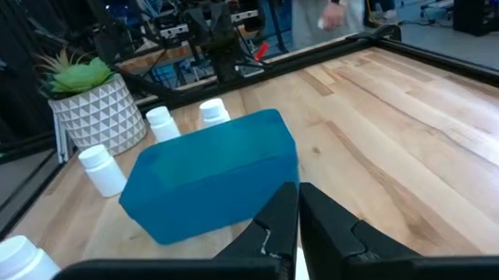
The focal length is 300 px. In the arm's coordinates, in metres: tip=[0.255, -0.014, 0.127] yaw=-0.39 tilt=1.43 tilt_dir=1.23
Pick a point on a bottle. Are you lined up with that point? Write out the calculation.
Bottle: at (20, 267)
Going straight down, the gripper lands: below the image
Gap right in the image ≈ -0.270 m
Gap up in the image ≈ 0.090 m
Image right, in the arm's axes = (cos(yaw), sin(yaw)) = (cos(-0.39), sin(-0.39)) = (0.925, -0.380)
Image up, in the arm's axes = (-sin(yaw), cos(yaw)) = (0.380, 0.925)
Move = gap right × image right + gap up × image up = -0.270 × (0.925, -0.380) + 0.090 × (0.380, 0.925) = (-0.216, 0.186) m
Goal = tip + move = (0.255, -0.014) + (-0.216, 0.186) = (0.039, 0.172) m
Distance to move = √((-0.216)² + 0.186²) = 0.285 m
Lined up (within 0.02 m)? 0.285 ≥ 0.02, so no
